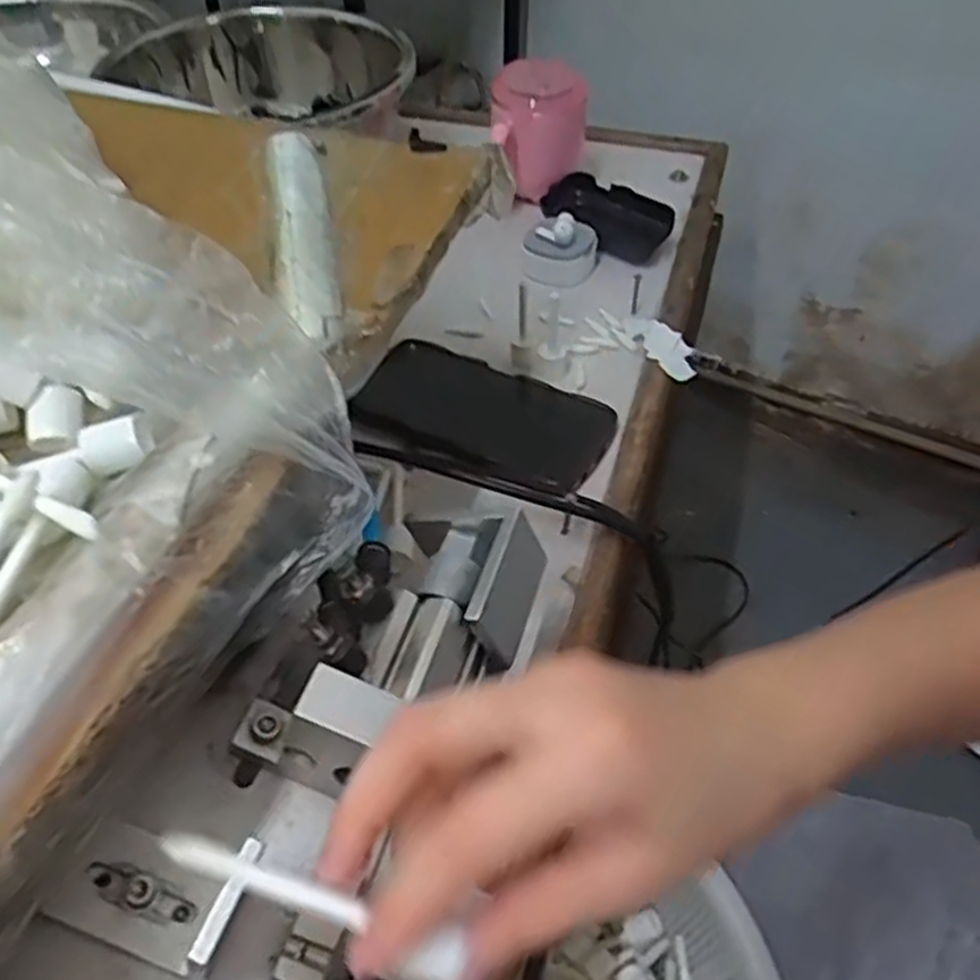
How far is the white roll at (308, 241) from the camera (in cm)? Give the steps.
Edge pixels: (300, 132), (323, 348)
Real size ~ 10.2 cm
Apparent size = sqrt((323 - 300)**2 + (348 - 132)**2) = 217 px
Focal length ~ 810 px
Depth = focal length * real size / apparent size = 810 * 10.2 / 217 = 38.1 cm
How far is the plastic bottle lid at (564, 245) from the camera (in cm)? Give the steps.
Edge pixels: (521, 250), (597, 250)
Real size ~ 5.9 cm
Apparent size = 597 - 521 = 76 px
Depth = focal length * real size / apparent size = 810 * 5.9 / 76 = 62.9 cm
